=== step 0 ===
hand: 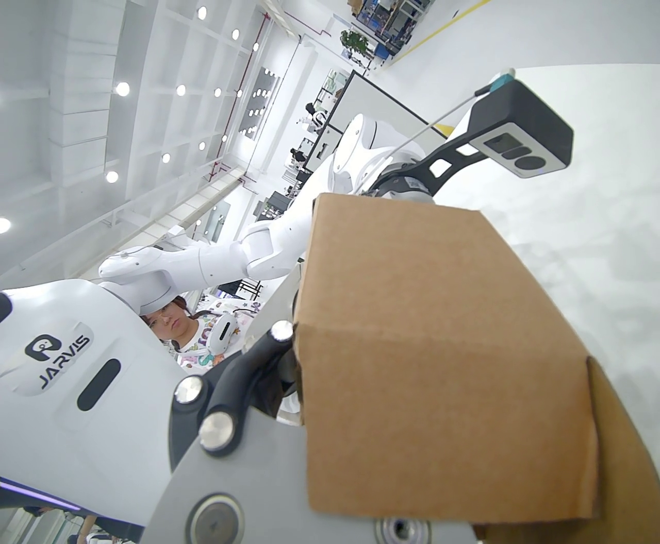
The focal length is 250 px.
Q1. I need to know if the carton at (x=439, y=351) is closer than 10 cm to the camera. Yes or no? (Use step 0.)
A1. yes

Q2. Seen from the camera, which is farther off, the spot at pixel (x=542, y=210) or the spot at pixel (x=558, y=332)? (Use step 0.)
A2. spot at pixel (x=542, y=210)

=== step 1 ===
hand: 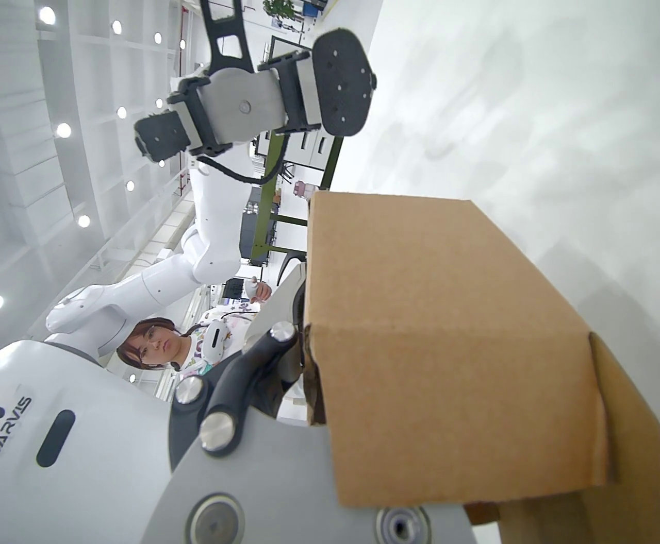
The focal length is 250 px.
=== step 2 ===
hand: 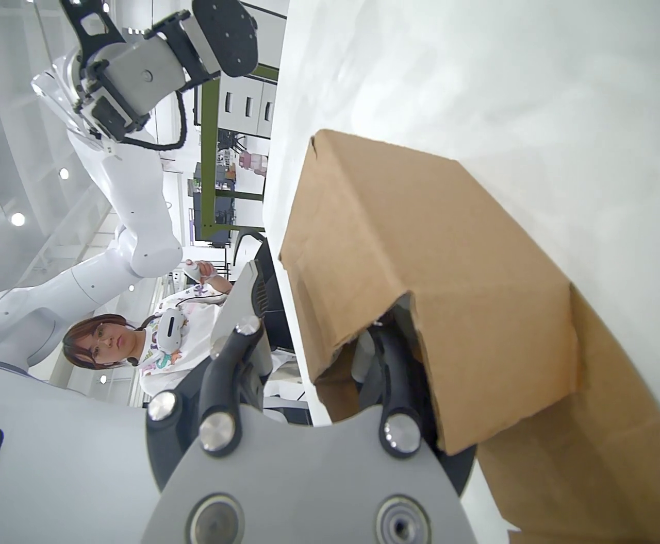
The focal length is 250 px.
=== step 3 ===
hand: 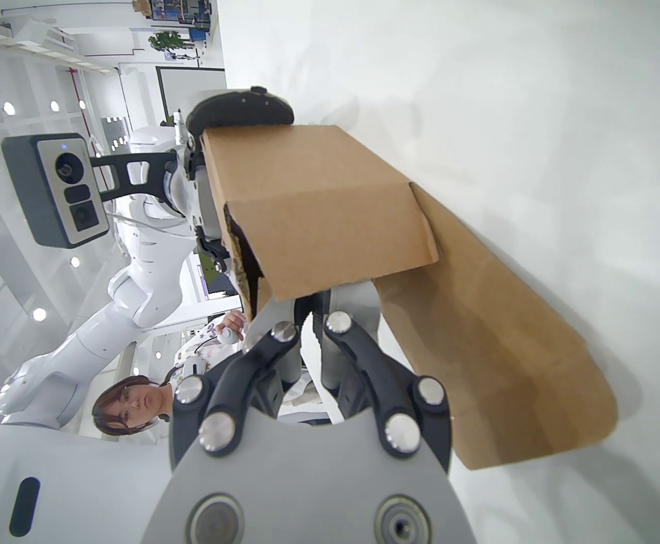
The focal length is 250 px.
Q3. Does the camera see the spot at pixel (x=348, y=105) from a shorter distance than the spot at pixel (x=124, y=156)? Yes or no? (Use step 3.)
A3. yes

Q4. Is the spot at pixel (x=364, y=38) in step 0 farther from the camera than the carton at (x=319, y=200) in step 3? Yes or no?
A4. yes

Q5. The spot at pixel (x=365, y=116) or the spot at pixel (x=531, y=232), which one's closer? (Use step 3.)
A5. spot at pixel (x=531, y=232)

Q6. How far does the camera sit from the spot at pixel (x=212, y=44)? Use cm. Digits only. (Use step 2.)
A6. 17.8

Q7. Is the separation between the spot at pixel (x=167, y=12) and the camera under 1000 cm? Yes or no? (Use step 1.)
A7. yes

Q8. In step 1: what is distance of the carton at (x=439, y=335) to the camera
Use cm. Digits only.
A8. 6.1

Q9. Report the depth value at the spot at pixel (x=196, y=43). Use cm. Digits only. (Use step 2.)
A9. 17.6

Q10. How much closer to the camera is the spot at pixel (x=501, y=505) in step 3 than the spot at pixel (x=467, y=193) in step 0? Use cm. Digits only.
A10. 32.5

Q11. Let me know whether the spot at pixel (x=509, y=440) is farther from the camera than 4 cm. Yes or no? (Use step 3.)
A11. yes

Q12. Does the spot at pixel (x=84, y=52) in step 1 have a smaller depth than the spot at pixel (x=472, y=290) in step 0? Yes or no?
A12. no

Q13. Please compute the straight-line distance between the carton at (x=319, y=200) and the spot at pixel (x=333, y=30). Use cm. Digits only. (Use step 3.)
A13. 11.4

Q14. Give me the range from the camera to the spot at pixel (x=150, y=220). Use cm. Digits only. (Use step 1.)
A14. 567.1

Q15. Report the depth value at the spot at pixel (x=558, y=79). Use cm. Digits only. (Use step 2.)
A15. 8.3

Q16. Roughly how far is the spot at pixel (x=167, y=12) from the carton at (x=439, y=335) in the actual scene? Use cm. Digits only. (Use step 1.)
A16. 713.0

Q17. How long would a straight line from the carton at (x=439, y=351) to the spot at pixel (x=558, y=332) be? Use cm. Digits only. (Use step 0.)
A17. 3.8

